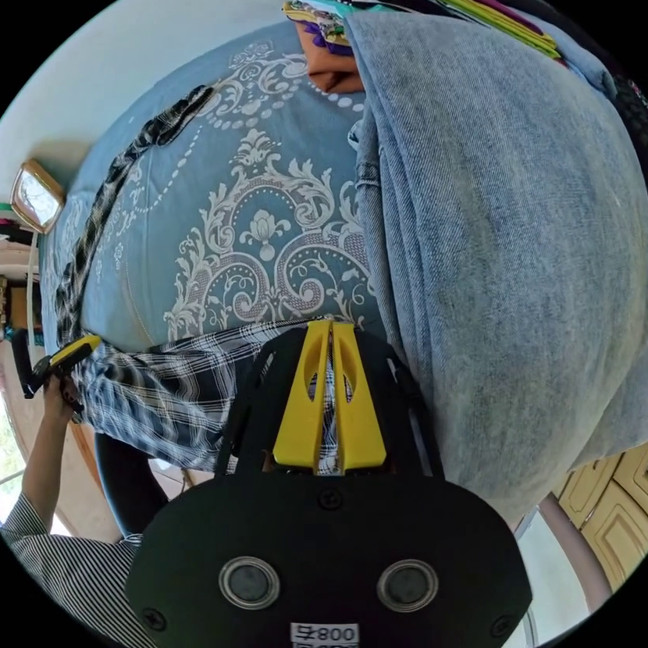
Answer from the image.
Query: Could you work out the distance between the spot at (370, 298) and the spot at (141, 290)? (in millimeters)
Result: 416
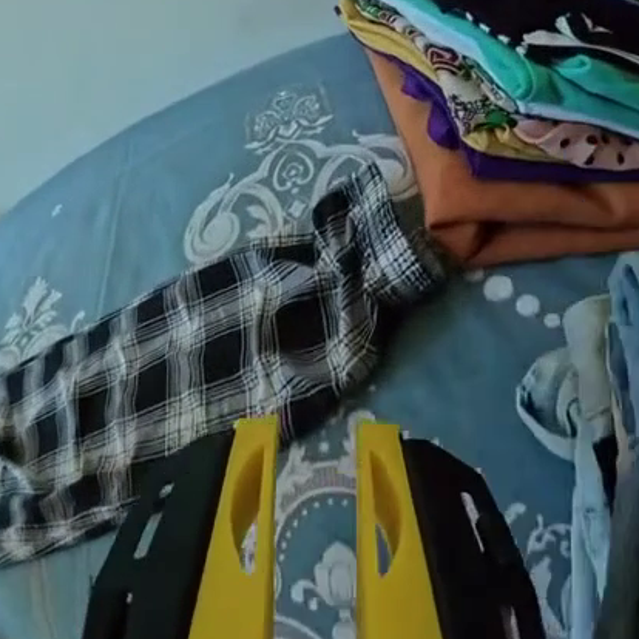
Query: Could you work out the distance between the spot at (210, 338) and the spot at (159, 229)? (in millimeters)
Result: 217
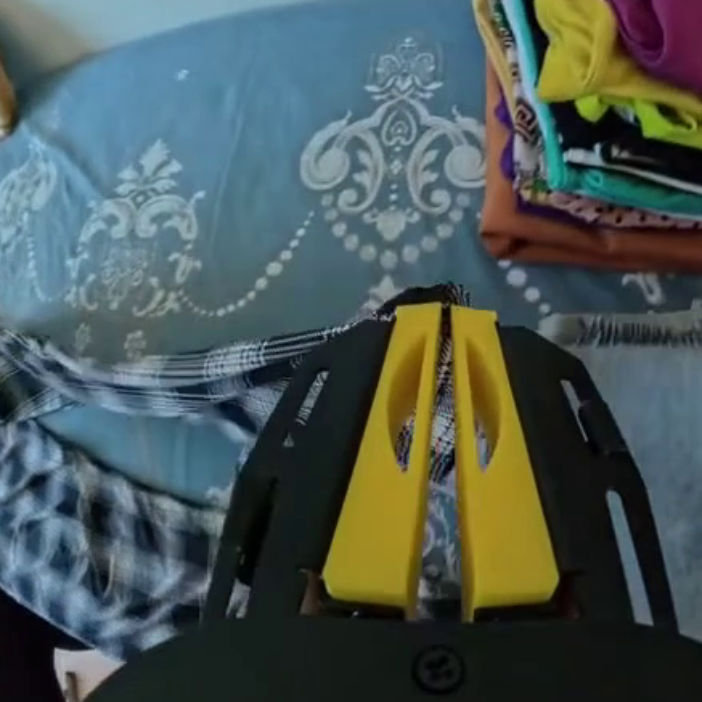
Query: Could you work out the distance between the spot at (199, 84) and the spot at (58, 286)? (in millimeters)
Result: 448
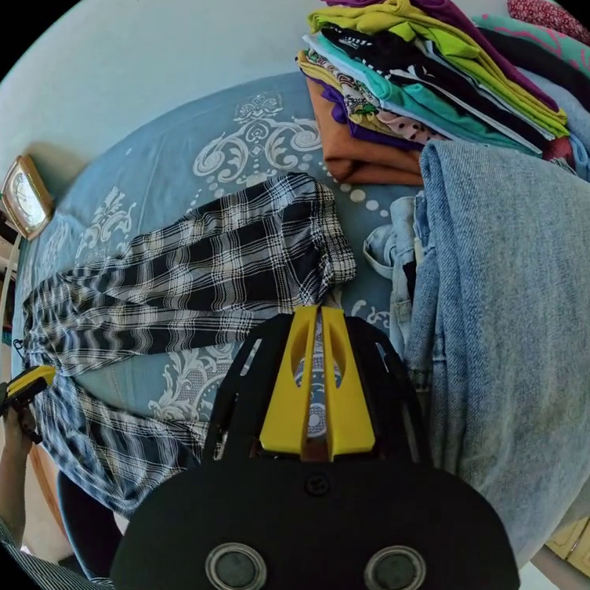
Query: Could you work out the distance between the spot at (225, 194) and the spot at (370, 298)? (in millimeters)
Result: 297
